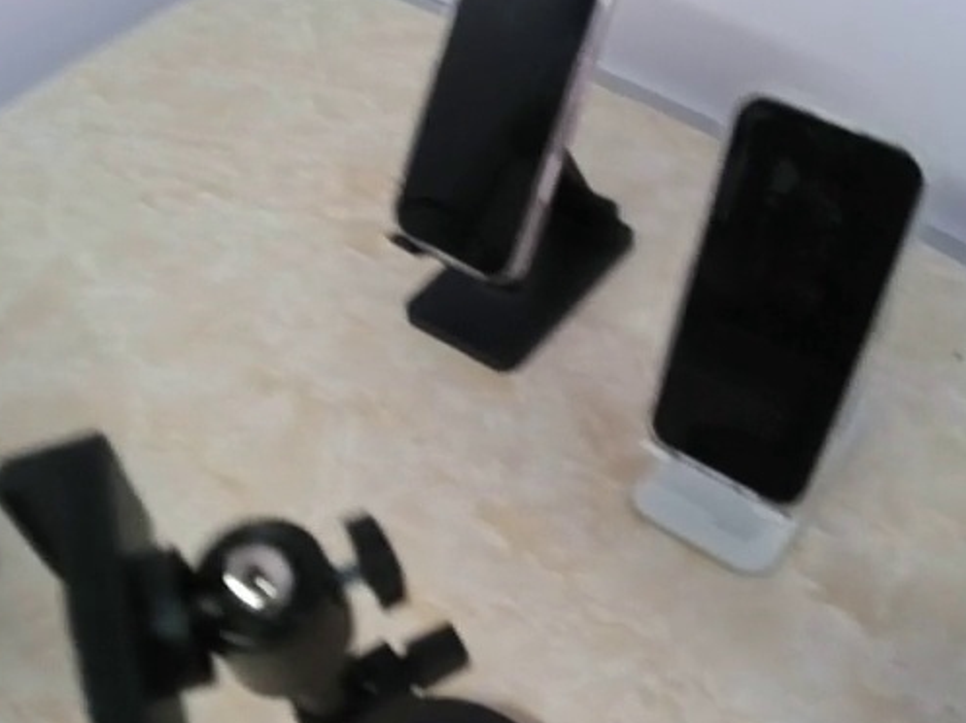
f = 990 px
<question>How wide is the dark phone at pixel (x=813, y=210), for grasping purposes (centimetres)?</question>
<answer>I'd say 6.8 centimetres.</answer>
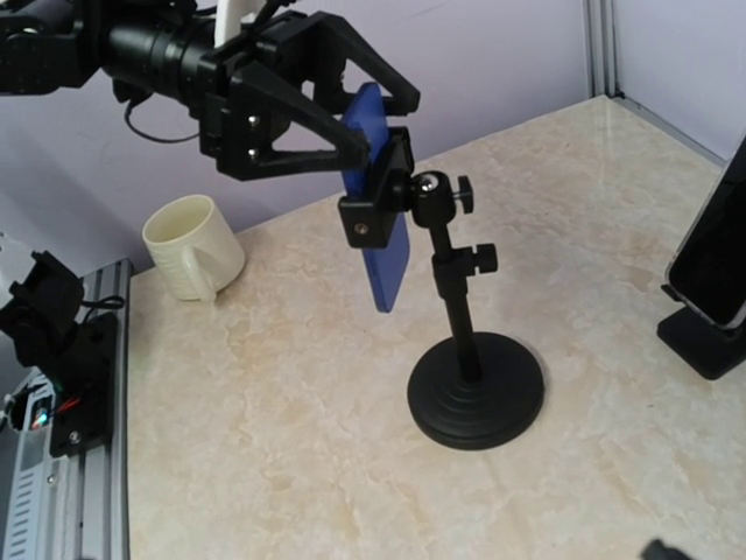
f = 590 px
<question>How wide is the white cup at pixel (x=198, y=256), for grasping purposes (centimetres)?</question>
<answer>I'd say 9.4 centimetres.</answer>
